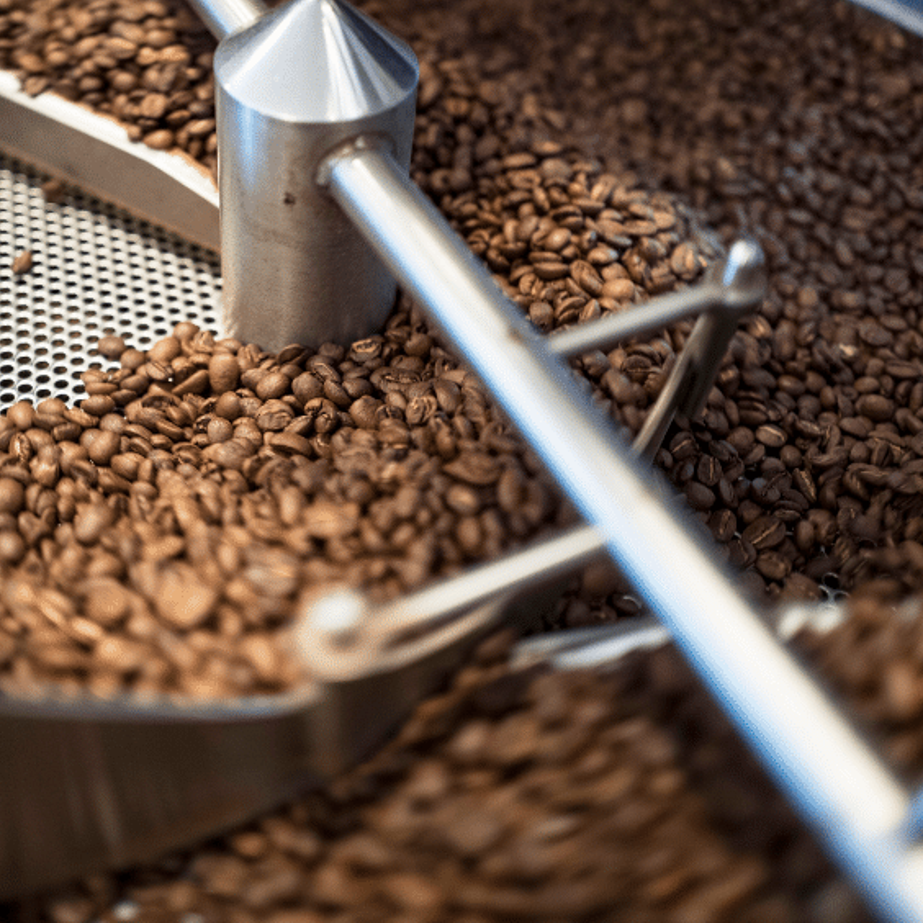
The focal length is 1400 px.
Q: Camera distance of the surface at x=445, y=714 (cm)? Leave out the unit.
A: 32.5
Q: Depth of the metal support rod at x=699, y=346 from the viewer (cm)? Leave out the unit.
A: 37.4
Q: Is the conical metal cap more than 20cm from where the picture was taken?
A: yes
